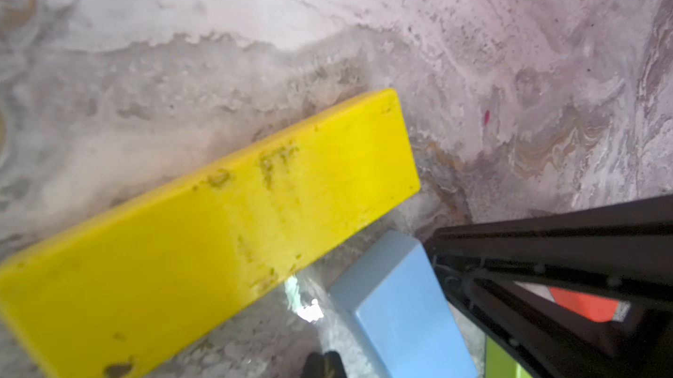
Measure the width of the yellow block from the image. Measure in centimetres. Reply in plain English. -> The yellow block is approximately 2.9 cm in width.
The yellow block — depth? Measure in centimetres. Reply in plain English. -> The camera's distance to the yellow block comes out to 6.3 cm.
